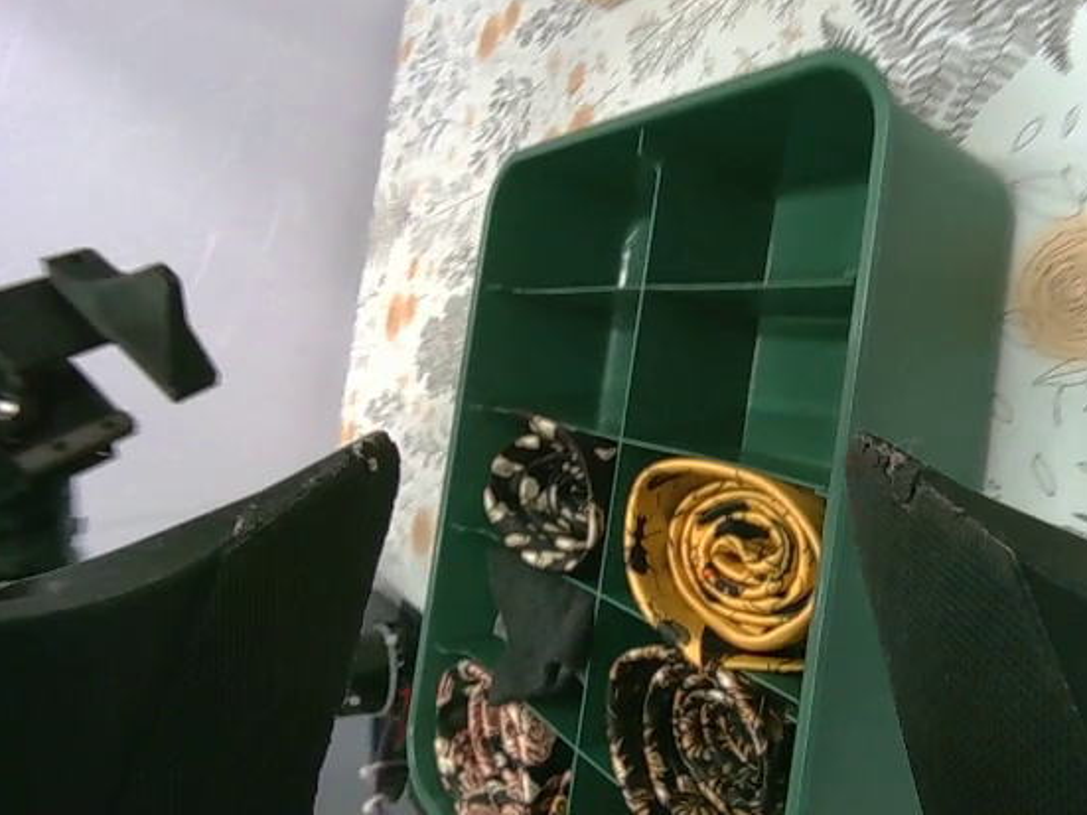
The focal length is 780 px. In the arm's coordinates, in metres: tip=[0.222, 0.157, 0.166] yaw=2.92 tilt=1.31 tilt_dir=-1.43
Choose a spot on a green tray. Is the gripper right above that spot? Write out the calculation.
Green tray: at (689, 253)
Where the gripper would land: (1024, 488)
Offset right in the image ≈ -0.098 m
Offset up in the image ≈ 0.097 m
Image right, in the arm's axes = (cos(yaw), sin(yaw)) = (cos(2.92), sin(2.92)) = (-0.976, 0.220)
Image up, in the arm's axes = (-sin(yaw), cos(yaw)) = (-0.220, -0.976)
Move = offset right · image right + offset up · image up = -0.098 · (-0.976, 0.220) + 0.097 · (-0.220, -0.976) = (0.074, -0.116) m
New position = tip + move = (0.222, 0.157) + (0.074, -0.116) = (0.296, 0.041) m
Length of the move = √(0.074² + (-0.116)²) = 0.138 m
Lined up (within 0.02 m)? 0.138 ≥ 0.02, so no
